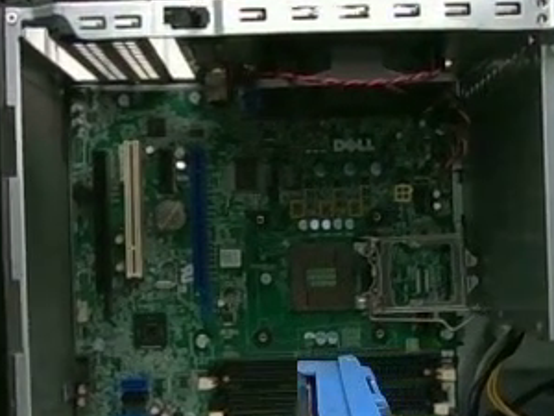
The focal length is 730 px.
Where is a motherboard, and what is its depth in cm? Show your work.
Position in the image: (257, 230)
Opposite edges: (74, 278), (469, 274)
Apparent span = sqrt((469 - 74)^2 + (278 - 274)^2) = 395 px
Physical span: about 24.8 cm
Distance from the camera = focal length * physical span / apparent span = 730 * 24.8 / 395 = 45.8 cm
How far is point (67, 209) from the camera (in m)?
0.46
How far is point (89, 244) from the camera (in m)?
0.46
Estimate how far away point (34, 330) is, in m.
0.39
